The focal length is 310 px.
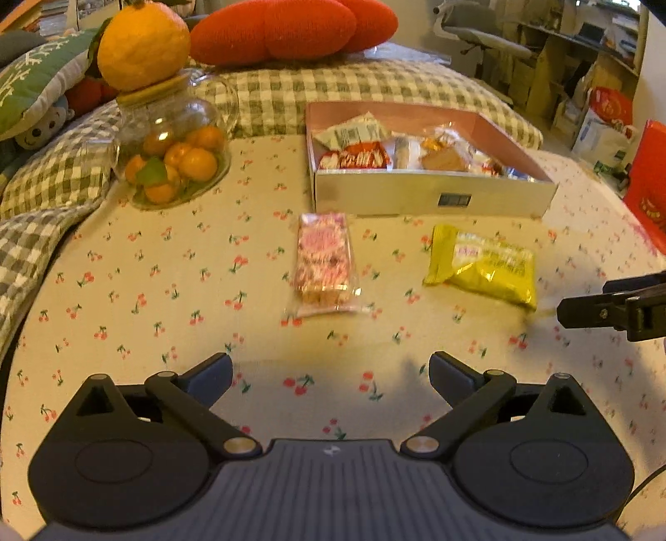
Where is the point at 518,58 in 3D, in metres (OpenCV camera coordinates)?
(1.406, -1.670, 1.514)

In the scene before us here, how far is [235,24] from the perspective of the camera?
30.5 cm

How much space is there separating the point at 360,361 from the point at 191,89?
0.309 meters

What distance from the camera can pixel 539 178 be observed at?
271 mm

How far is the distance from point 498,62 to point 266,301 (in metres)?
2.595

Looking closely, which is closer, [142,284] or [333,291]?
[333,291]

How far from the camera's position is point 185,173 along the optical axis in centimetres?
28.1

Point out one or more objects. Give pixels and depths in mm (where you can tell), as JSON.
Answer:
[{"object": "tablecloth", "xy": [167, 291], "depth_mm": 217}, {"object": "cherry-print bench", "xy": [125, 291], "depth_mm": 215}, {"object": "box", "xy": [433, 200], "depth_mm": 255}, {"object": "clear glass jar", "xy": [175, 146]}]

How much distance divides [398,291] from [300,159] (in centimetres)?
20.7

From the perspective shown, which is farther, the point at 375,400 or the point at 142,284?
the point at 142,284

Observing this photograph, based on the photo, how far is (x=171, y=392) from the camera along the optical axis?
0.079 meters

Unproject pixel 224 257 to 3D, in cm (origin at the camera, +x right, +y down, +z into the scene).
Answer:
(-8.5, -2.0, 23.9)

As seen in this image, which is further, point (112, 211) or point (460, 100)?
point (460, 100)

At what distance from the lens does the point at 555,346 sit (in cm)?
18.0

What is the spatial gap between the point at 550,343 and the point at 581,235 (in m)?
0.182

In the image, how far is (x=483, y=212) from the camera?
10.58 inches

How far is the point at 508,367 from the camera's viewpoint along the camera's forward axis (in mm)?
174

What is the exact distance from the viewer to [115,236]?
0.848 feet
